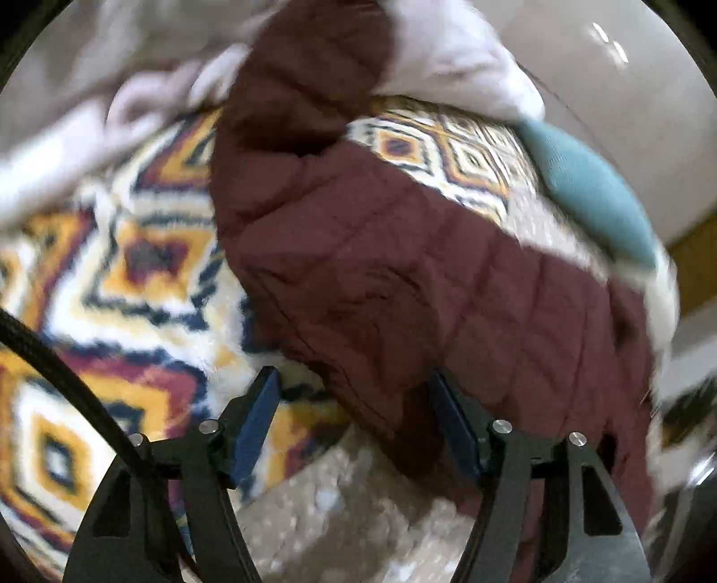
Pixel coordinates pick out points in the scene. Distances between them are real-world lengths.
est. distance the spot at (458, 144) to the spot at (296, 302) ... 31.7 centimeters
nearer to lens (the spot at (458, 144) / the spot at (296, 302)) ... the spot at (296, 302)
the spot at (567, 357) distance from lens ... 13.0 centimeters
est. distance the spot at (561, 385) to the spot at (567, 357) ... 2.0 centimeters
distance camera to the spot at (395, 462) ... 10.3 centimeters
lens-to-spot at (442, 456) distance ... 10.2 centimeters
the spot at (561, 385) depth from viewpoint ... 12.1 centimeters
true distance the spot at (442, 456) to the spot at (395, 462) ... 2.1 centimeters
